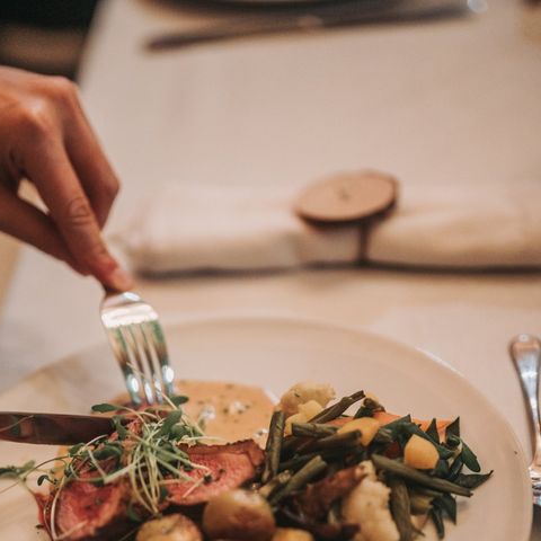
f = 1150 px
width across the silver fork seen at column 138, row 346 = 1.0 in
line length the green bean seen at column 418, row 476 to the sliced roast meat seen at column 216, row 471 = 3.1 in
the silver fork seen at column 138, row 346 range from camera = 21.0 in
